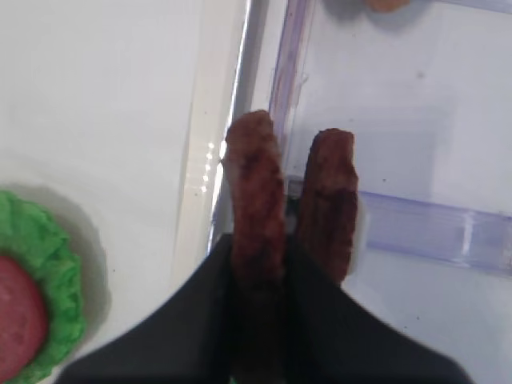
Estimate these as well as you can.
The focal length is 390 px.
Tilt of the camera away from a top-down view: 7 deg
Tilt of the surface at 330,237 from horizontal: 23 deg
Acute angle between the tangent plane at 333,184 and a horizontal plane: 39 deg
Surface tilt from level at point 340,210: 13 deg
